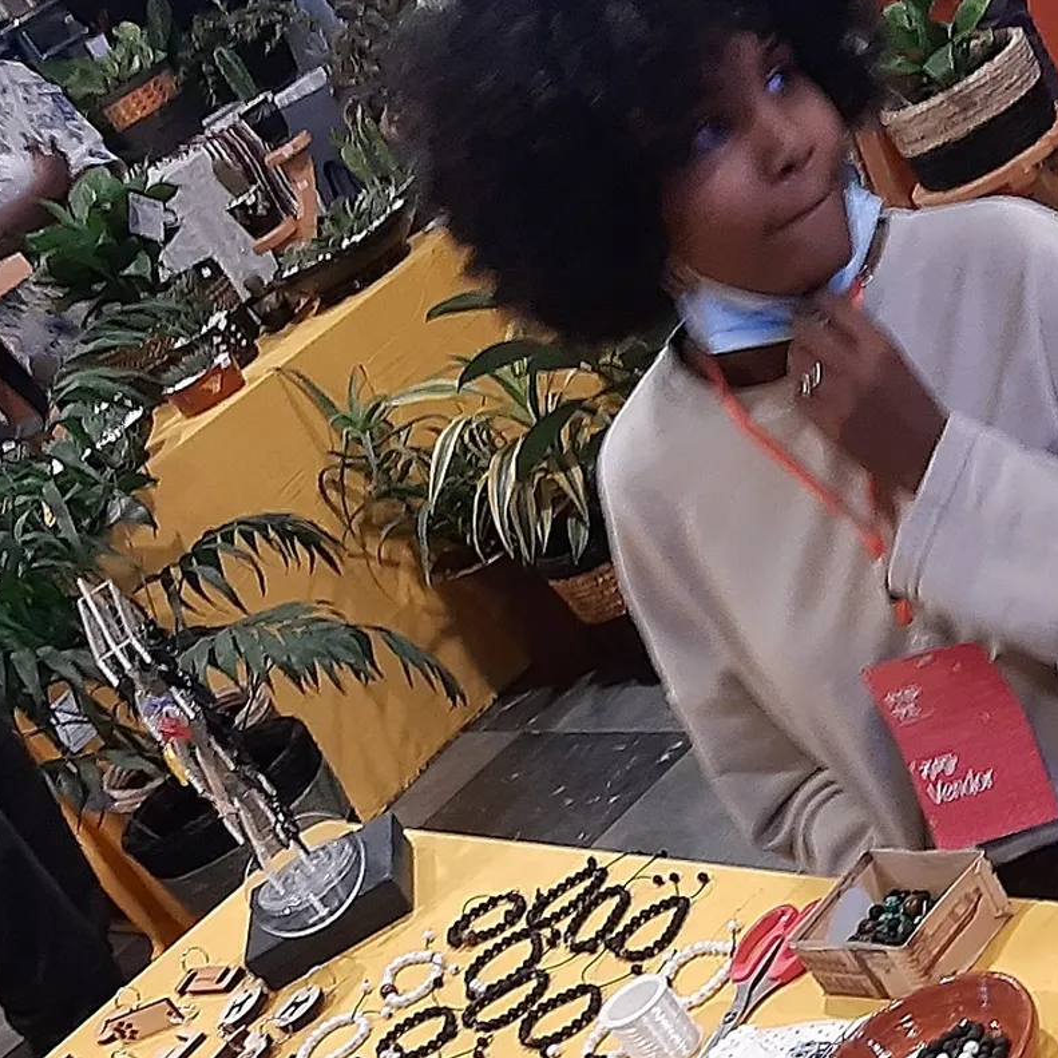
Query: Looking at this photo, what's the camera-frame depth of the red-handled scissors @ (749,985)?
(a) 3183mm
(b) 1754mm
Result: (b)
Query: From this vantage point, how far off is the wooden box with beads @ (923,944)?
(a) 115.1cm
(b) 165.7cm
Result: (b)
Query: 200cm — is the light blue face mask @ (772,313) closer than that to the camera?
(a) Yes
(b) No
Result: (a)
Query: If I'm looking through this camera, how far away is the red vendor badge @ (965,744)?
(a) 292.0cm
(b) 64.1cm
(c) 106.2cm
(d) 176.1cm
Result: (d)
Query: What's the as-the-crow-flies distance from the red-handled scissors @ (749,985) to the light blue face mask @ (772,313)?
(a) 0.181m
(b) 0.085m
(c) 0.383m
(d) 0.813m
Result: (c)
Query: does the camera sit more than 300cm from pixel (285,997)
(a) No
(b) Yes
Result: (a)
